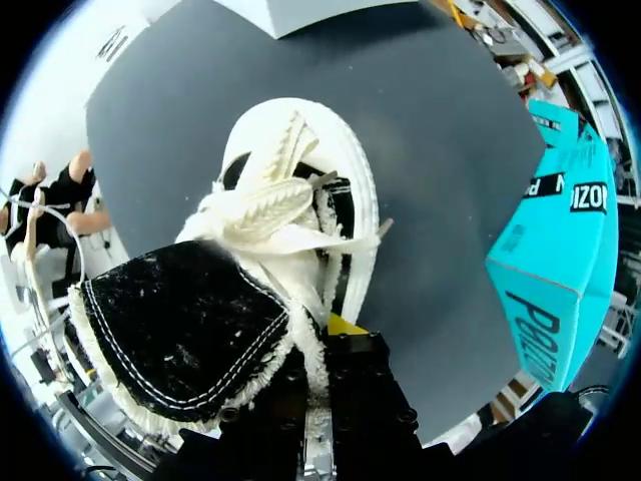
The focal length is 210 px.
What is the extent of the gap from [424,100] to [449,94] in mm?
47

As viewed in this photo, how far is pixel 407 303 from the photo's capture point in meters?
0.221

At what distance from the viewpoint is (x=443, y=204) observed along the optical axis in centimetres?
20.7

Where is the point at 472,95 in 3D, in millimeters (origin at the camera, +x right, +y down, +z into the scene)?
(211, -197, 187)

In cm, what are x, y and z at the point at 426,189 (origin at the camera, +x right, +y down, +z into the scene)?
(11.4, -5.2, 20.6)

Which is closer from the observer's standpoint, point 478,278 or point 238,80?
point 238,80

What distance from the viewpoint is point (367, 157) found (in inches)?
8.00

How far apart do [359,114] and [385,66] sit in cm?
8.7

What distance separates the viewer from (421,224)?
0.211m

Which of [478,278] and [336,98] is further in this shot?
[478,278]

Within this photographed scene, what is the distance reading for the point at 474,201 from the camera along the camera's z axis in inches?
8.10

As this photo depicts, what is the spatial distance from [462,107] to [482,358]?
384mm

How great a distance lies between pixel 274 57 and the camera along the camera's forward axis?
0.188 m

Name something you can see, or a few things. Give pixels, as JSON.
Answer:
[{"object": "shoe", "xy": [289, 200]}, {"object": "shoebox", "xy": [561, 251]}]

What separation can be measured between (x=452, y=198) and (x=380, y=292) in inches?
5.31

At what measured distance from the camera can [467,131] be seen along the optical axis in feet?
0.640

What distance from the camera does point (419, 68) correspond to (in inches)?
7.32
